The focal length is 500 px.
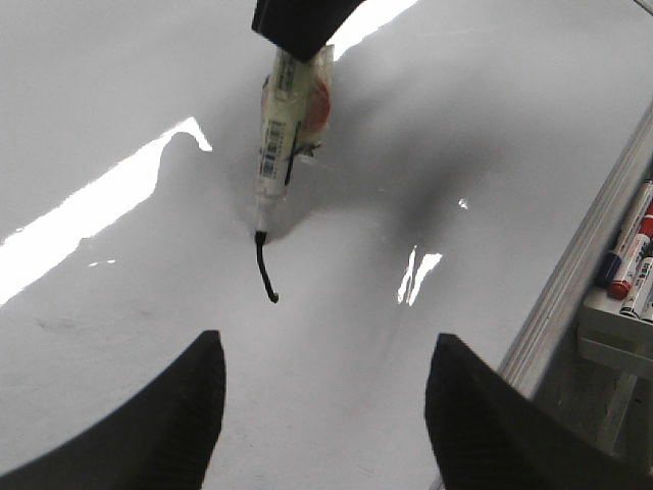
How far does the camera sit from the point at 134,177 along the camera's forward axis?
0.731 feet

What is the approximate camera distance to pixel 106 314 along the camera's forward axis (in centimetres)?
19.5

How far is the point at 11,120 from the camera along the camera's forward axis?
218mm

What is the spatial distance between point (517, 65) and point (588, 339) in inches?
9.87

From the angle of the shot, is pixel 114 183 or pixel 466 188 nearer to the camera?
pixel 114 183

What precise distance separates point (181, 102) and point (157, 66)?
0.023m

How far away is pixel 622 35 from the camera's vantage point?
0.416 m

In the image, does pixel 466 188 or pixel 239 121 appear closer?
pixel 239 121

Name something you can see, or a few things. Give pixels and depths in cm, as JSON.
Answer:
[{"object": "tray", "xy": [613, 331], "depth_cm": 42.4}]

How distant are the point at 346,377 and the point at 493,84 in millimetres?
220

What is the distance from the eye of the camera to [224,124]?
0.250 metres

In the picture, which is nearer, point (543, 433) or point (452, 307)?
point (543, 433)

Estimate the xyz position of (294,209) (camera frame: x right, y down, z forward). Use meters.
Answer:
(-0.016, -0.006, 0.242)

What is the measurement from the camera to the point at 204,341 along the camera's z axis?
10.3 cm

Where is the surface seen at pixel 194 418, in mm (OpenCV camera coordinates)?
(-23, 34, 88)

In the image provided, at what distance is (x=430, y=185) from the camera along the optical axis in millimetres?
276

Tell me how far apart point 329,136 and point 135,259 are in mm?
118

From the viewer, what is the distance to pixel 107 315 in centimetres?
19.5
